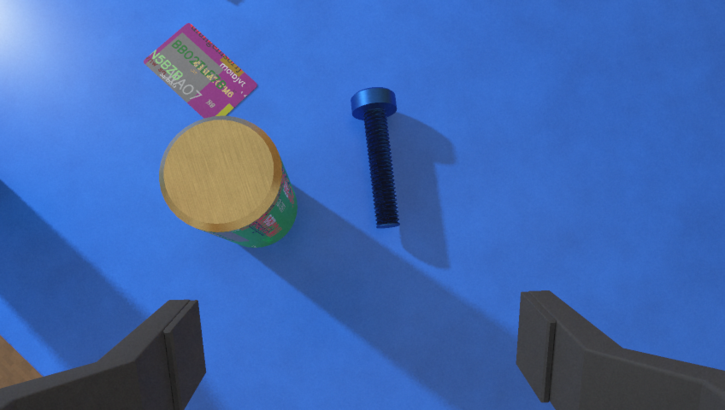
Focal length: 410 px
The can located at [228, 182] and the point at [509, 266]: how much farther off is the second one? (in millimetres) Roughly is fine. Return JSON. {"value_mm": 129}
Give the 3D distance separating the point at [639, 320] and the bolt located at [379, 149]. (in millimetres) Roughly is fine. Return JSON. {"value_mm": 267}
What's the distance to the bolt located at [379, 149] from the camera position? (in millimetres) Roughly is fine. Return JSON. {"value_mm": 329}
